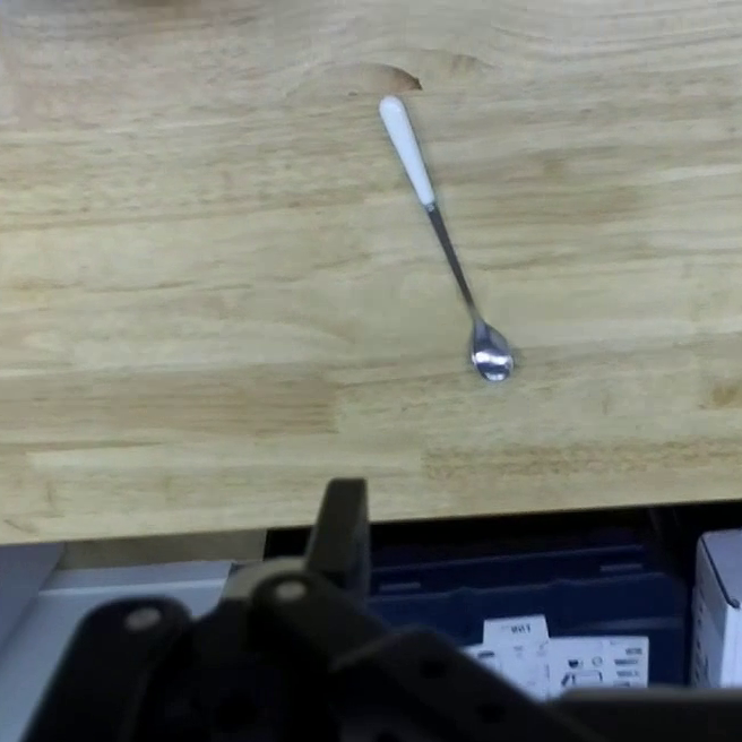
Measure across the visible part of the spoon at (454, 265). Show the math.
True size ≈ 17.6 cm
Edge pixels: (387, 96), (501, 381)
Apparent size = √((501 − 387)² + (381 − 96)²) = 307 px
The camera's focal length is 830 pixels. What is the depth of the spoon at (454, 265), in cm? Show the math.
Depth = focal length × true size / apparent size = 830 × 17.6 / 307 = 47.6 cm
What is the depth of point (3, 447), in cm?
54.8
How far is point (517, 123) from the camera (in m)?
0.456
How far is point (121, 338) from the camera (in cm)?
51.2
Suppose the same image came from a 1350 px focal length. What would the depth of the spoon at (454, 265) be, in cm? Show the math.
Depth = focal length × true size / apparent size = 1350 × 17.6 / 307 = 77.4 cm
